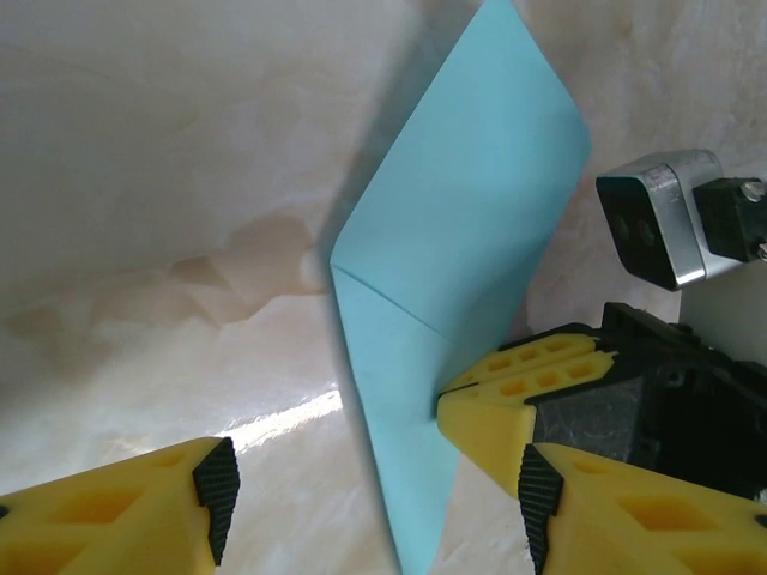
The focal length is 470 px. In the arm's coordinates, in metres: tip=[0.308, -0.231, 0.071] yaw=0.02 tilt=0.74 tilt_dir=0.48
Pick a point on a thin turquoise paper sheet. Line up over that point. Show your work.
Thin turquoise paper sheet: pixel (440, 244)
Going straight down, the gripper lands at: (256, 385)
Offset right in the image ≈ 0.069 m
Offset up in the image ≈ 0.039 m
Image right, in the arm's axes = (cos(yaw), sin(yaw)) = (cos(0.02), sin(0.02)) = (1.000, 0.020)
Image up, in the arm's axes = (-sin(yaw), cos(yaw)) = (-0.020, 1.000)
Move = offset right × image right + offset up × image up = 0.069 × (1.000, 0.020) + 0.039 × (-0.020, 1.000) = (0.068, 0.040) m
New position = tip + move = (0.308, -0.231) + (0.068, 0.040) = (0.376, -0.191) m
Distance to move = √(0.068² + 0.040²) = 0.079 m
Lined up already (within 0.02 m)? 0.079 ≥ 0.02, so no
